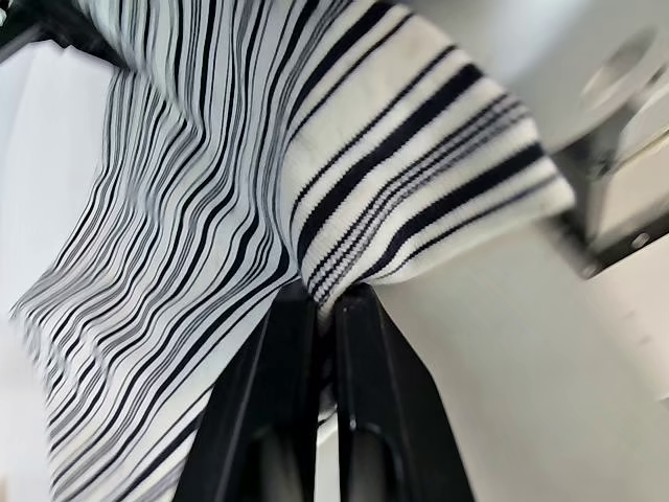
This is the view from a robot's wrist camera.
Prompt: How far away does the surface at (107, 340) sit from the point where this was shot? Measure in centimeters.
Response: 17.7 cm.

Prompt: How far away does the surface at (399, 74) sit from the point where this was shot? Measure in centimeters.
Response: 6.9 cm.

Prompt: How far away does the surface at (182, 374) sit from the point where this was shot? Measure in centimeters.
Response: 13.4 cm.

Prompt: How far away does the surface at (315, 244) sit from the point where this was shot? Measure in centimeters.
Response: 7.6 cm.

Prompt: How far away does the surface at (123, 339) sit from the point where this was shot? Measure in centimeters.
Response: 16.8 cm.

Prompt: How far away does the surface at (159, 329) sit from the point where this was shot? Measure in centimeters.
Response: 15.4 cm.

